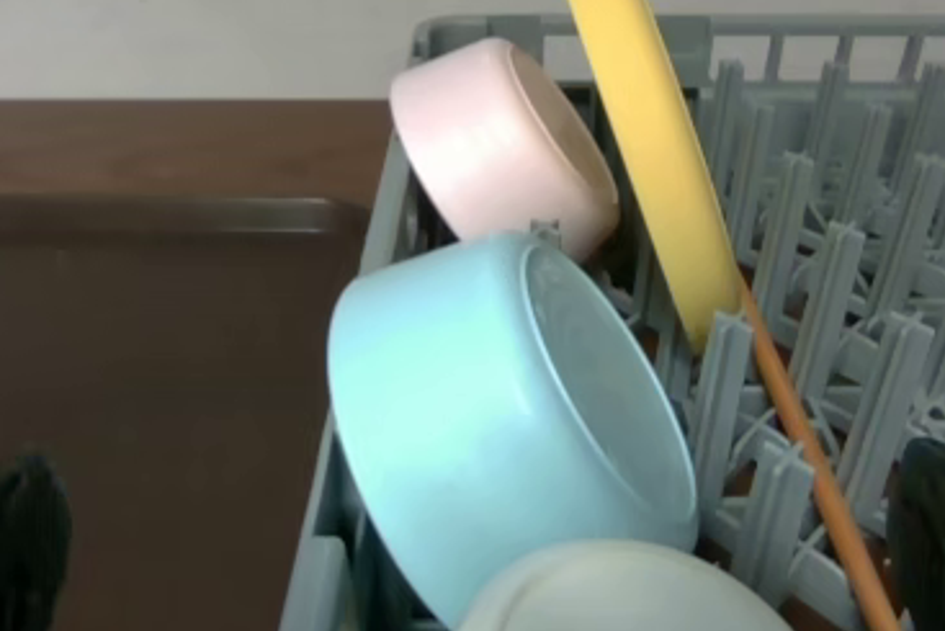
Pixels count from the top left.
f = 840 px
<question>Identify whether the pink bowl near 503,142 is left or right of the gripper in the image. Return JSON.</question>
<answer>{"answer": "right"}</answer>
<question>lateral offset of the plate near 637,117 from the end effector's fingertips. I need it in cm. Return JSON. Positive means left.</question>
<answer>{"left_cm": -5}</answer>
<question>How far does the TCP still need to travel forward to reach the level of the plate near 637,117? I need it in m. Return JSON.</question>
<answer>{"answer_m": 0.16}</answer>
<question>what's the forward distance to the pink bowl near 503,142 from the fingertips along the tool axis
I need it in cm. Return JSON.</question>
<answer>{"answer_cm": 23}</answer>
